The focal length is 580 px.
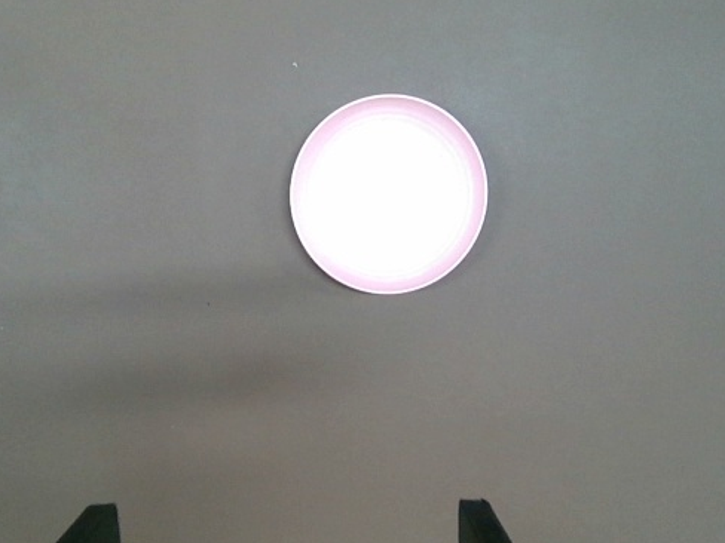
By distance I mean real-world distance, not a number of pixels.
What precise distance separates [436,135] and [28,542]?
2.163 ft

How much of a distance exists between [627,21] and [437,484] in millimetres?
526

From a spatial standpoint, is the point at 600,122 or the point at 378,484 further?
the point at 378,484

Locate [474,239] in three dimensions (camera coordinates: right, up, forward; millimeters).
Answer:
(113, 32, 593)

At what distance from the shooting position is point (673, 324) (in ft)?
2.099

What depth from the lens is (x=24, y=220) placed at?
592 millimetres

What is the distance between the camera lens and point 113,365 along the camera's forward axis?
0.618 m

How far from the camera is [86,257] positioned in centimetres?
60.0

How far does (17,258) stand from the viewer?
597mm

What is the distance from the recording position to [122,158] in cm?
58.8

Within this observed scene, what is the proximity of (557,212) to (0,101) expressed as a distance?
0.588m

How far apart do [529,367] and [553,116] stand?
265mm

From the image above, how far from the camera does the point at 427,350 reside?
63.1cm

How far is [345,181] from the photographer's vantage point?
23.43 inches

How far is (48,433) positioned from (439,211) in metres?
0.503

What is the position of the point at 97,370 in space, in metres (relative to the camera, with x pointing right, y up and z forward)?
(-0.296, -0.110, 0.618)

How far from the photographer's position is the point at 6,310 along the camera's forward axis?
0.604m

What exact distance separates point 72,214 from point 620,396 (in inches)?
24.79

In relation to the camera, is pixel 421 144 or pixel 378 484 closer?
pixel 421 144

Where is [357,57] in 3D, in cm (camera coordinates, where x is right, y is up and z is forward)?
(-0.6, 21.4, 58.6)

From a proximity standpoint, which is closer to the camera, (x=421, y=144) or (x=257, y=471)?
(x=421, y=144)
